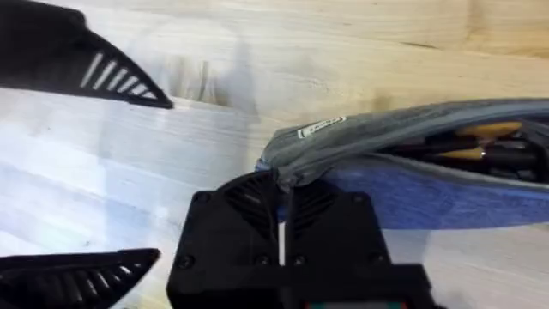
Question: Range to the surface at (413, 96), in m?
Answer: roughly 0.285 metres

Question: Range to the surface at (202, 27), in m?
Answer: roughly 0.352 metres

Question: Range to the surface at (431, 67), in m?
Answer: roughly 0.282 metres

